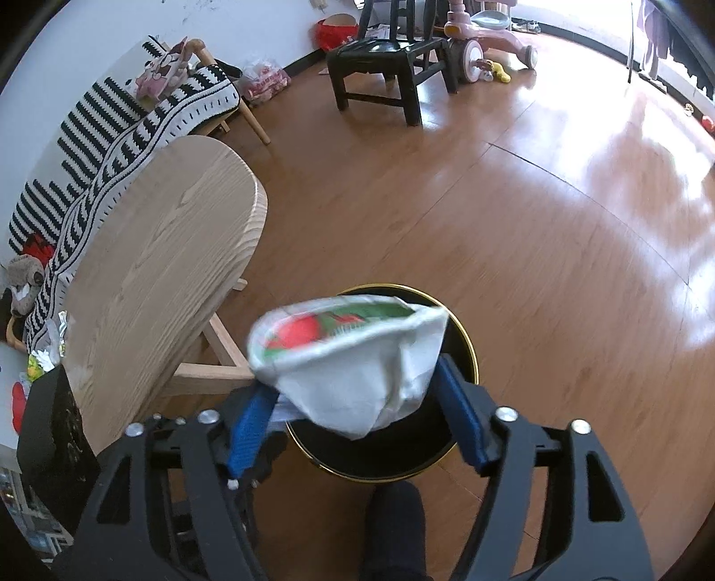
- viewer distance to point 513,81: 851 millimetres.
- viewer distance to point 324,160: 894 millimetres.
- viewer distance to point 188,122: 721 millimetres.
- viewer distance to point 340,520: 439 millimetres.
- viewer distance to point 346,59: 764 millimetres.
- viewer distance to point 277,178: 931 millimetres.
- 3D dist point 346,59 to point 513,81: 793 millimetres.
